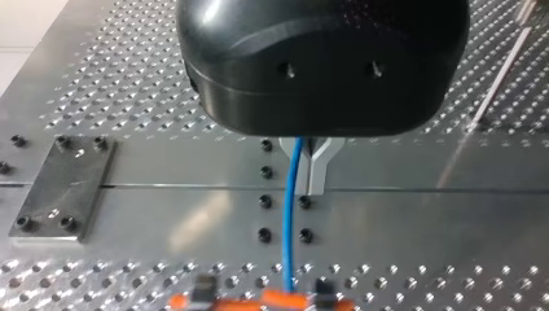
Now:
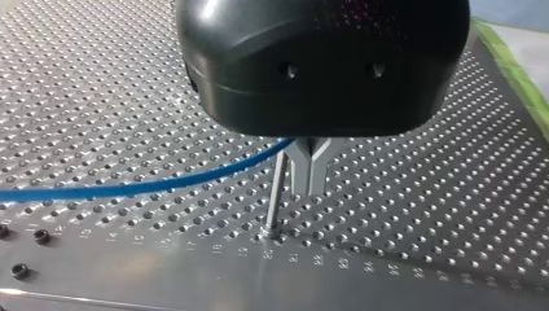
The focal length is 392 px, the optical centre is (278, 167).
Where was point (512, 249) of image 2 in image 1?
out of view
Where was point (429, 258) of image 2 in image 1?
out of view
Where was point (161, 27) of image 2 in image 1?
out of view
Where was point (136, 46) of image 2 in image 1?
out of view
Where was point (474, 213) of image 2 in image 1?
out of view
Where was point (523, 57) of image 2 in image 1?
out of view
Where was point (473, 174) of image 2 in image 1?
out of view
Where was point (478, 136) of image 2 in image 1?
out of view
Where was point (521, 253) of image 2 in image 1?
out of view
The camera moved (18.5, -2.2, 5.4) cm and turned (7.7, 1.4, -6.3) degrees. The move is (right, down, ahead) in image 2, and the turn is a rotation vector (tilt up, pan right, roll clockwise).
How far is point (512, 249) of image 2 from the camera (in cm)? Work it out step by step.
Match in image 1: out of view, so can't triangulate
Depth by eye ≈ 34.5 cm
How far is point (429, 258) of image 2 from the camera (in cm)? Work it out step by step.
Match in image 1: out of view, so can't triangulate
Depth by eye ≈ 32.6 cm
